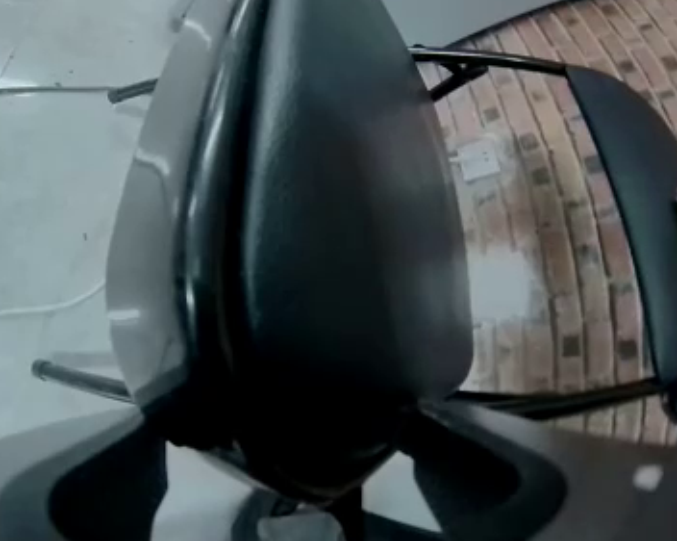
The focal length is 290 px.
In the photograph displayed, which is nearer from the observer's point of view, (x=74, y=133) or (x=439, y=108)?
(x=74, y=133)

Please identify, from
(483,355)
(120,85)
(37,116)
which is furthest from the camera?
(483,355)

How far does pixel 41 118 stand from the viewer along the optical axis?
0.814 ft

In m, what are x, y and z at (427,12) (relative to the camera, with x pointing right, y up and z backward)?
(0.217, 0.556, -0.507)

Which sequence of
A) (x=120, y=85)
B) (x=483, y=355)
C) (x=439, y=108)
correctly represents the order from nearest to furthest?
(x=120, y=85) < (x=483, y=355) < (x=439, y=108)

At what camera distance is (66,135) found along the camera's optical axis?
27.7 cm

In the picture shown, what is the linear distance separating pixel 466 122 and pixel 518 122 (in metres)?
0.108

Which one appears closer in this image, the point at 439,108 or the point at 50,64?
the point at 50,64

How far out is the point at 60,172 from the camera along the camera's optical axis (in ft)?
0.887

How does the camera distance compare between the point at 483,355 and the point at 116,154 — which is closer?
the point at 116,154

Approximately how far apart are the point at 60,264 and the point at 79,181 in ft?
0.392

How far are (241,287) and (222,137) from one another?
0.045m

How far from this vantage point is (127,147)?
1.147 feet

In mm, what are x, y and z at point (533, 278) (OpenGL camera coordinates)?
(331, -14, -460)

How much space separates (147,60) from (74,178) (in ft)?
0.909

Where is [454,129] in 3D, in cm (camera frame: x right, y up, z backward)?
(25.6, 29.6, -58.0)

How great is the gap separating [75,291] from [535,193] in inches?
28.47

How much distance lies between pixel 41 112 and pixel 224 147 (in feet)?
1.487

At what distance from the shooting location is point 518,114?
0.496m

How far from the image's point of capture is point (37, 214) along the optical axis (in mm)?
244

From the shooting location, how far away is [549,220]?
45.4 cm

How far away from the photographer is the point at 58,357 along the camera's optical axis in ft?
0.807

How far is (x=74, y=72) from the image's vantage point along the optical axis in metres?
0.282
